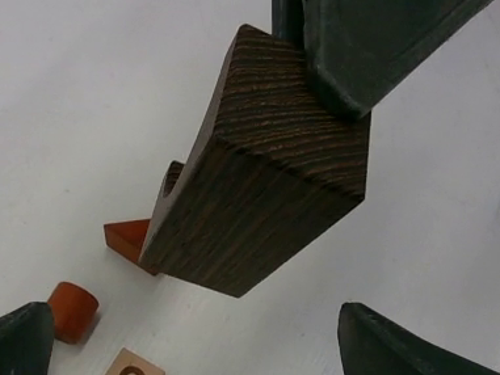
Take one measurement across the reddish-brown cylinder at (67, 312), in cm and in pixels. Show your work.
Actual span ≈ 3.2 cm
Endpoints: (48, 300), (92, 327)
Span in pixels = √((92 − 48)² + (327 − 300)²) = 52 px
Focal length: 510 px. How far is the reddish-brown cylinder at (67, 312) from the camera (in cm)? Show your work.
Distance = focal length × actual span ÷ span in pixels = 510 × 3.2 ÷ 52 = 31.4 cm
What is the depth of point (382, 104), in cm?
47.7
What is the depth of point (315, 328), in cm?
35.1
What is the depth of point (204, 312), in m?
0.347
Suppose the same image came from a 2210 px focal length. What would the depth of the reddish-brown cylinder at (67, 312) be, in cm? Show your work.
Distance = focal length × actual span ÷ span in pixels = 2210 × 3.2 ÷ 52 = 136.0 cm
